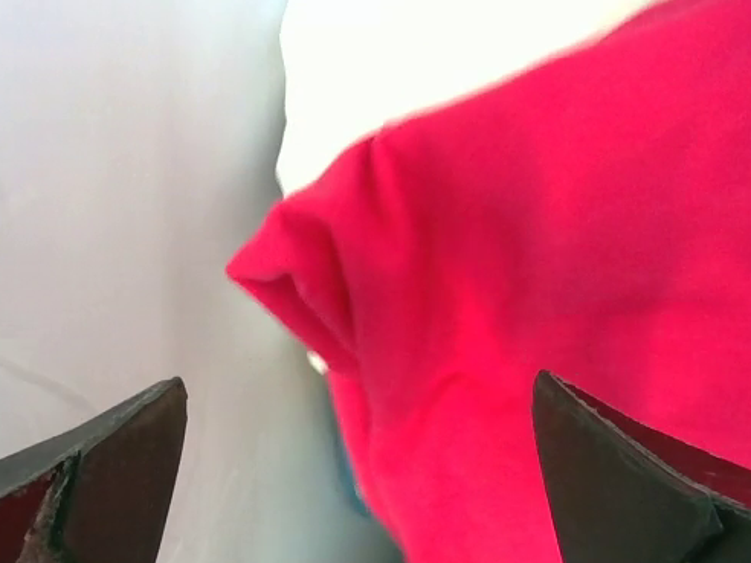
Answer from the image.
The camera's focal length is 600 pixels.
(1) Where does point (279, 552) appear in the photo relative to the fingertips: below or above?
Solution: Below.
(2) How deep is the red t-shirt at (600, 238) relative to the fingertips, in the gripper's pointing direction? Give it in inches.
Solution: Roughly 1.9in.
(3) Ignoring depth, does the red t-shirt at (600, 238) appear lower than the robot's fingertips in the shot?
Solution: No.
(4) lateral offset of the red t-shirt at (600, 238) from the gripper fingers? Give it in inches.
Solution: Right by 2.8in.
